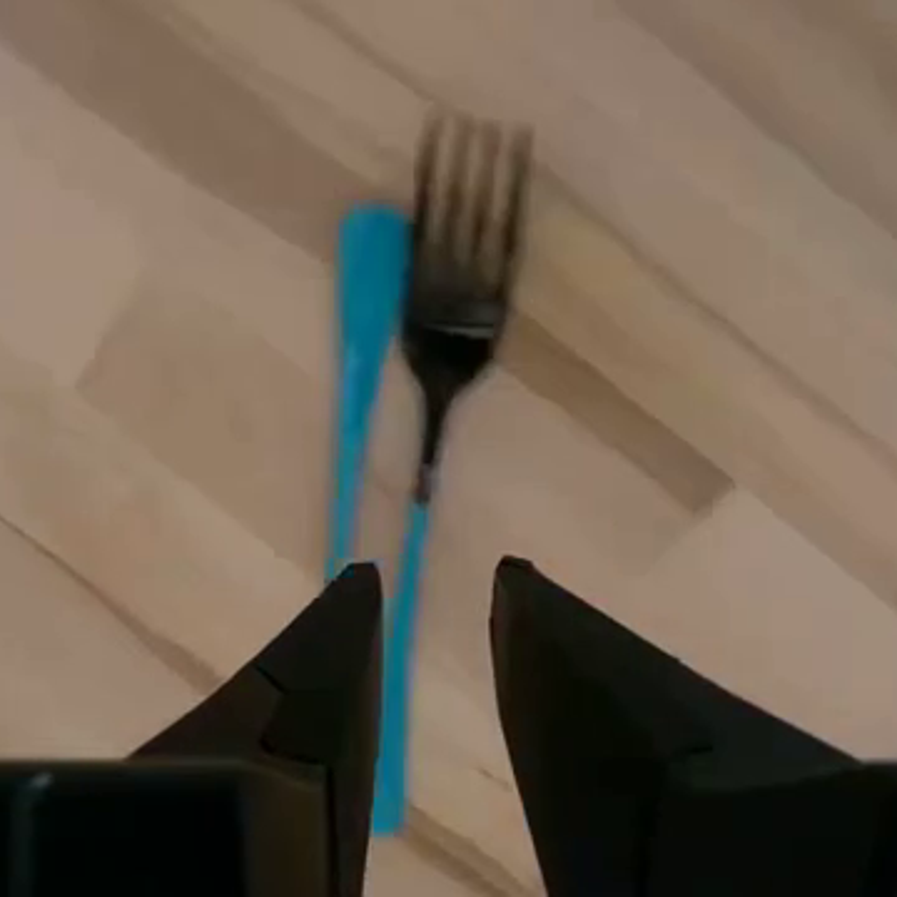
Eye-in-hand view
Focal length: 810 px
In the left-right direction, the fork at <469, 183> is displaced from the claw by 1.3 centimetres right.
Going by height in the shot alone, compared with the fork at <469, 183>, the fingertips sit lower.
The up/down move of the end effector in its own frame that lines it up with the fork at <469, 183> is 4.8 centimetres up.
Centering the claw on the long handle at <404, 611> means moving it 0.1 centimetres left and 6.1 centimetres down.
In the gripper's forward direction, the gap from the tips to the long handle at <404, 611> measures 9.4 centimetres.
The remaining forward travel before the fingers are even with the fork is 10.1 centimetres.
